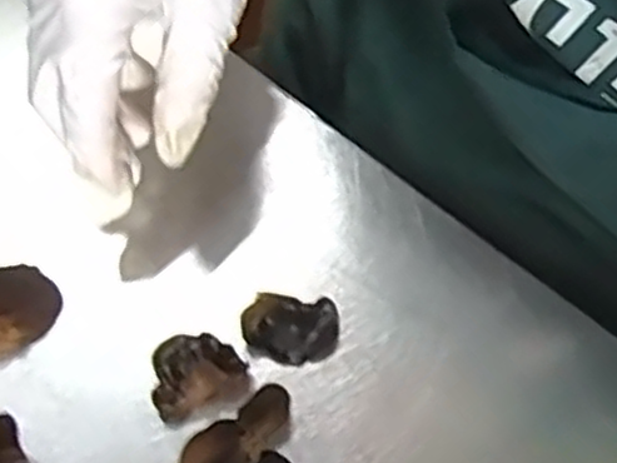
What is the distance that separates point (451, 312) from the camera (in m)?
0.346

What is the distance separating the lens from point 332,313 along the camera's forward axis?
0.338 meters

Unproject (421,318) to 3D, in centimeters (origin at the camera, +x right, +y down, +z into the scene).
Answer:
(4.2, 3.2, 34.5)

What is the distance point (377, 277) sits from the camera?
349mm

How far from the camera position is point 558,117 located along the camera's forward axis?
1.056 ft

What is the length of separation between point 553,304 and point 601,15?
0.427ft

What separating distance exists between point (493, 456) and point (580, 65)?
143 mm

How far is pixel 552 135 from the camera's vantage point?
32.3cm

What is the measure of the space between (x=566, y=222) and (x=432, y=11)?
0.351 feet

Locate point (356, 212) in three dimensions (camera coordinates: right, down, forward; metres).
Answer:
(0.019, -0.009, 0.359)

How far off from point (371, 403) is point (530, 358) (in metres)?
0.062

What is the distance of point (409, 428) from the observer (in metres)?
0.331

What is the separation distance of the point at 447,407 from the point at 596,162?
0.340 feet

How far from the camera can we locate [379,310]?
345mm

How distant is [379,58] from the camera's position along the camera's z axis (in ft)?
1.336

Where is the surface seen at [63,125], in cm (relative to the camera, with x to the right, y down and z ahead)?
(-8.6, -3.7, 29.2)

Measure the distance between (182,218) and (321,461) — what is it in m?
0.104

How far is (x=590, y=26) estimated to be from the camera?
0.261m
